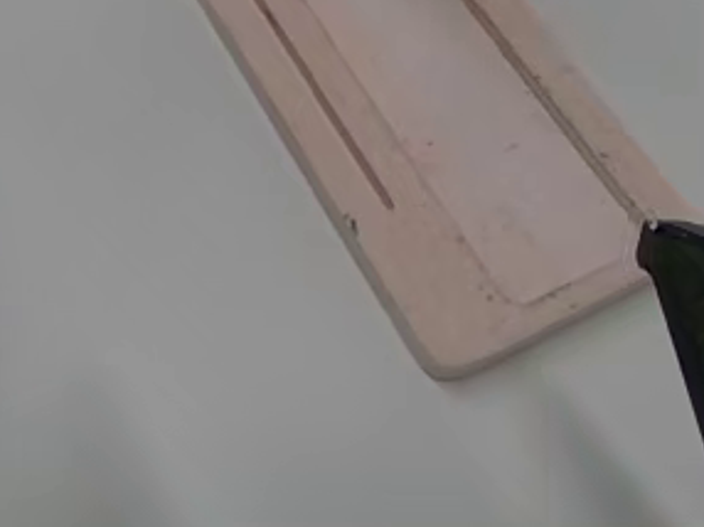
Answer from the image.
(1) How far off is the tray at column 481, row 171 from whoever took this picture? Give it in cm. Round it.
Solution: 19 centimeters.
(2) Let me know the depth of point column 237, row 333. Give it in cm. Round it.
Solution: 18 centimeters.
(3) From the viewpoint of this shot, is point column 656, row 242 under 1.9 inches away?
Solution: No.
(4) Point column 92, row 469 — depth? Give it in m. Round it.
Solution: 0.16 meters.
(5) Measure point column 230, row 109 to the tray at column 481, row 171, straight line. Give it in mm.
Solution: 52 millimeters.
